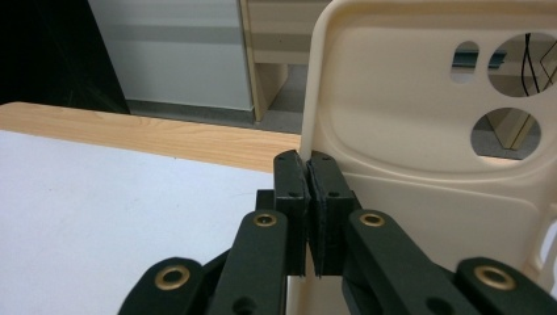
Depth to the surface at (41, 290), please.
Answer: approx. 18.7 cm
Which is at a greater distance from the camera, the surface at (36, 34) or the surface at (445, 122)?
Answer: the surface at (36, 34)
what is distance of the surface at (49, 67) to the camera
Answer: approx. 119.9 cm
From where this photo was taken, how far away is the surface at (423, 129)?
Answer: approx. 12.4 cm
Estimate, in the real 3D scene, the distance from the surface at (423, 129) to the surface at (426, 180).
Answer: approx. 2.2 cm
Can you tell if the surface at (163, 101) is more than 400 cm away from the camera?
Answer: no
